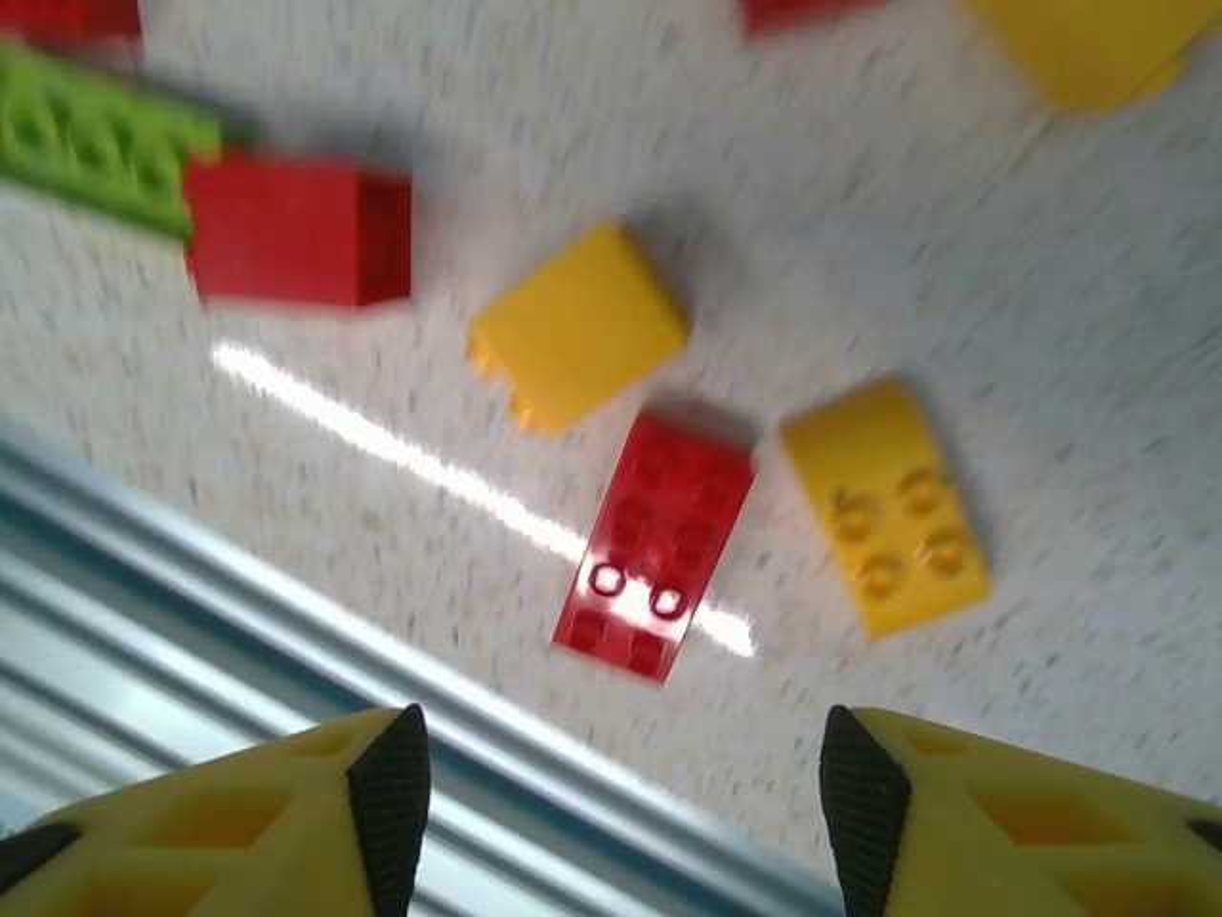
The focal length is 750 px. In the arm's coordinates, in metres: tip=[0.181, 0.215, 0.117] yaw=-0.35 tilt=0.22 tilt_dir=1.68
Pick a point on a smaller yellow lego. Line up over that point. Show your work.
Smaller yellow lego: at (592, 323)
Spot straight below the gripper: (660, 512)
Offset right in the picture ≈ -0.014 m
Offset up in the picture ≈ 0.046 m
Picture right, in the arm's axes = (cos(yaw), sin(yaw)) = (cos(-0.35), sin(-0.35)) = (0.939, -0.343)
Picture up, in the arm's axes = (-sin(yaw), cos(yaw)) = (0.343, 0.939)
Move = offset right · picture right + offset up · picture up = -0.014 · (0.939, -0.343) + 0.046 · (0.343, 0.939) = (0.003, 0.048) m
New position = tip + move = (0.181, 0.215) + (0.003, 0.048) = (0.184, 0.263) m
Length of the move = √(0.003² + 0.048²) = 0.048 m
Lined up before moving (within 0.02 m)? 0.048 ≥ 0.02, so no
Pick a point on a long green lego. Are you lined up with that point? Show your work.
Long green lego: at (96, 142)
Spot straight below the gripper: (660, 512)
Offset right in the picture ≈ -0.138 m
Offset up in the picture ≈ 0.089 m
Picture right, in the arm's axes = (cos(yaw), sin(yaw)) = (cos(-0.35), sin(-0.35)) = (0.939, -0.343)
Picture up, in the arm's axes = (-sin(yaw), cos(yaw)) = (0.343, 0.939)
Move = offset right · picture right + offset up · picture up = -0.138 · (0.939, -0.343) + 0.089 · (0.343, 0.939) = (-0.099, 0.131) m
New position = tip + move = (0.181, 0.215) + (-0.099, 0.131) = (0.082, 0.346) m
Length of the move = √((-0.099)² + 0.131²) = 0.164 m
Lined up (within 0.02 m)? 0.164 ≥ 0.02, so no
